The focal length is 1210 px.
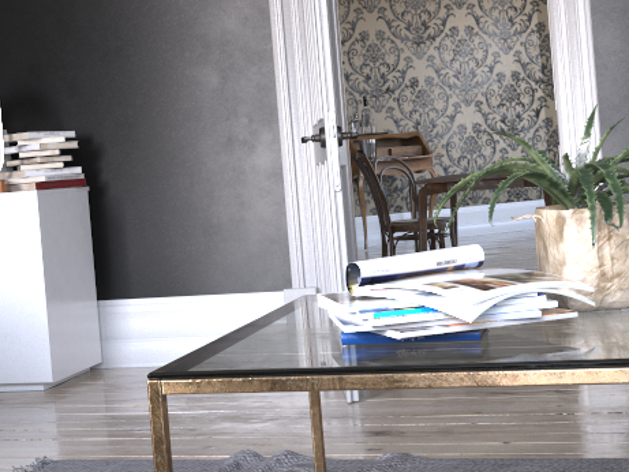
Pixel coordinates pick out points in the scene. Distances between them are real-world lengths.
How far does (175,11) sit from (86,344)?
162 centimetres

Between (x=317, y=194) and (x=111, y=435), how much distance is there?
1.76 m

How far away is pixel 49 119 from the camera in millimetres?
5822

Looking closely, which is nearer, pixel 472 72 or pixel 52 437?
pixel 52 437

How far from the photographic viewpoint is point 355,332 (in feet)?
6.80

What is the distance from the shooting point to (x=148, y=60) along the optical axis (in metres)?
5.69

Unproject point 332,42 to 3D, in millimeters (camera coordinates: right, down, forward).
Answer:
(88, -975, 6110)

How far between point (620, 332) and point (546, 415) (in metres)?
2.15

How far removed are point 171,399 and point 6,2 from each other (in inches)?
89.0

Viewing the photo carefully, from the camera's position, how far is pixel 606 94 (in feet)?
17.2

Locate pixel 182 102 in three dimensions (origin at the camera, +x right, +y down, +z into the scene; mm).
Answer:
(-624, -628, 5665)

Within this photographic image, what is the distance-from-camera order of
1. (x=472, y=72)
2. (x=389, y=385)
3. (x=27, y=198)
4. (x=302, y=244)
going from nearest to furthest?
(x=389, y=385) < (x=27, y=198) < (x=302, y=244) < (x=472, y=72)

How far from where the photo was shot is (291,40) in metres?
5.52

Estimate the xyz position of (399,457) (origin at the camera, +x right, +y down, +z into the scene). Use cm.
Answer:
(24, 64, 356)

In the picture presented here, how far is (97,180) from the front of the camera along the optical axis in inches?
228

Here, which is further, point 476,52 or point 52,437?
point 476,52

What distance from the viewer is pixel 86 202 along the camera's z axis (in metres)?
5.67

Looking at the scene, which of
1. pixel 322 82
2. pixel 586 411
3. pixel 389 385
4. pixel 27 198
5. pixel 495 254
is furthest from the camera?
pixel 495 254

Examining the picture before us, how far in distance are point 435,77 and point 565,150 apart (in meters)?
8.48

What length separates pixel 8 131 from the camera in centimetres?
588

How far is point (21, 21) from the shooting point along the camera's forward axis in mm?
5822

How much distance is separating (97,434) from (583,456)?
1.69 meters
